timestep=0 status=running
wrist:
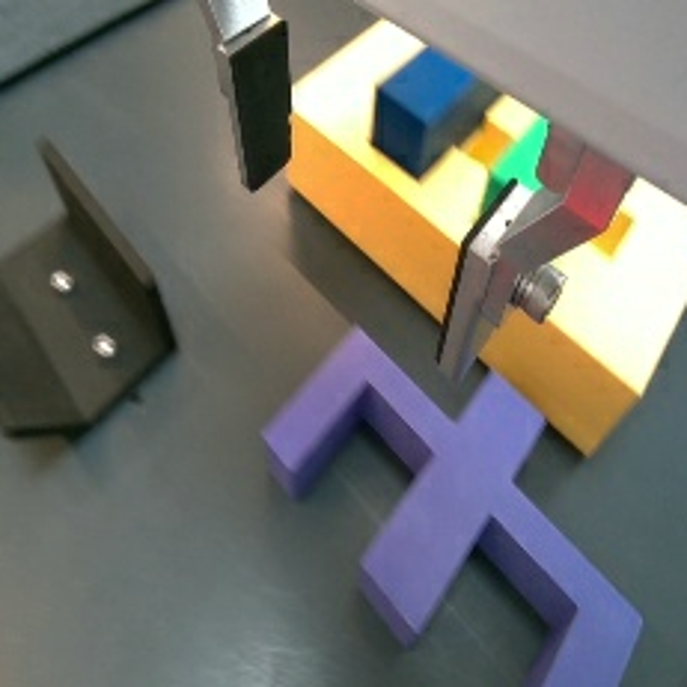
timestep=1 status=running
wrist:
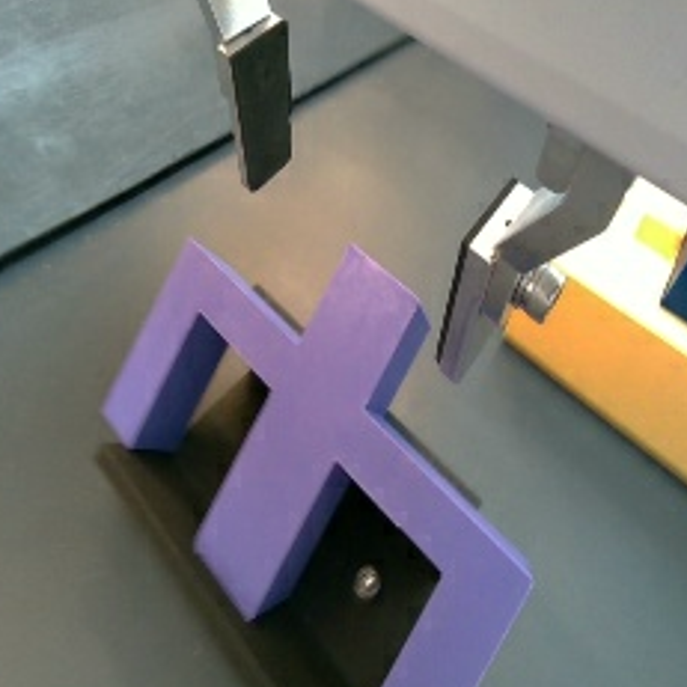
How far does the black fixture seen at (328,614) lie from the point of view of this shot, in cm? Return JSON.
{"result_cm": 18.6}
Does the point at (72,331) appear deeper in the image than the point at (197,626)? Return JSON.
{"result": true}
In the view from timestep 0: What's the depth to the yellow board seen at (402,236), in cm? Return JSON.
{"result_cm": 26.9}
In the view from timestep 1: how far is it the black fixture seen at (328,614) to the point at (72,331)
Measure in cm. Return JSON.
{"result_cm": 17.8}
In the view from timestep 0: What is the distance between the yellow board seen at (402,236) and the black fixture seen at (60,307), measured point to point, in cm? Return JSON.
{"result_cm": 20.7}
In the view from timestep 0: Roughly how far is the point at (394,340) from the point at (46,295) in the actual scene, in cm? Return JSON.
{"result_cm": 21.3}
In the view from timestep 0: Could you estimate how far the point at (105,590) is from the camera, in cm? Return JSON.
{"result_cm": 21.2}
